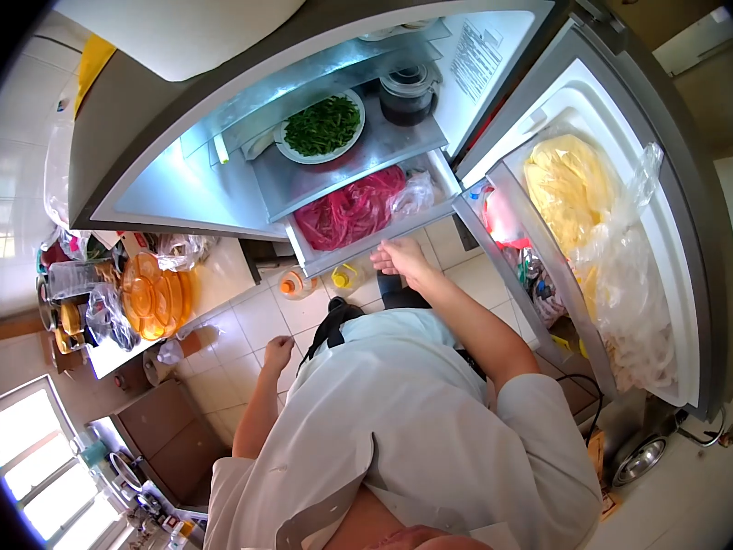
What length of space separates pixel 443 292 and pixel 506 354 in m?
0.156

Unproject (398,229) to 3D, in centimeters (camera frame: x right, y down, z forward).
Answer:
(6.8, -9.8, 60.5)

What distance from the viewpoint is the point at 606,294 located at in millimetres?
207

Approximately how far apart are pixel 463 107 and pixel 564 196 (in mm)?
270

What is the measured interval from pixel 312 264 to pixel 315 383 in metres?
0.323

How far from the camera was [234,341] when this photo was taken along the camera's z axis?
5.444ft

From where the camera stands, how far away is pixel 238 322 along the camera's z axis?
1.625 meters

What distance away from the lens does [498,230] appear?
17.87 inches

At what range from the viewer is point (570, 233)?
23.5 centimetres

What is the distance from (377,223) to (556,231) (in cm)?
49.0

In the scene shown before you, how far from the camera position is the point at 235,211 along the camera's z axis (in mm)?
488

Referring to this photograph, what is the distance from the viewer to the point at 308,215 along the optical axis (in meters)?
0.664

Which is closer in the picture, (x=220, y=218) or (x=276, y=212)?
(x=220, y=218)

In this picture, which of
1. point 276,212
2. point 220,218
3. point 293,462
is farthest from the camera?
point 276,212

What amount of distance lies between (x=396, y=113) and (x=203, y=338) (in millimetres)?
1874

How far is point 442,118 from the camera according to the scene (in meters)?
0.519

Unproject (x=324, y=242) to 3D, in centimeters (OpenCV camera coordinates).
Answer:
(-10.6, -8.2, 69.5)

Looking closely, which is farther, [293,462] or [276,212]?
[276,212]

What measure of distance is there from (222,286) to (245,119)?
0.473 metres

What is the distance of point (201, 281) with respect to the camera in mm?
738

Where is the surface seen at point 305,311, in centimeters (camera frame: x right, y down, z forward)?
(-34.7, 20.2, 155.5)

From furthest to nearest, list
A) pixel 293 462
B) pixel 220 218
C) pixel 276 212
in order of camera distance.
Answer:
pixel 276 212
pixel 220 218
pixel 293 462
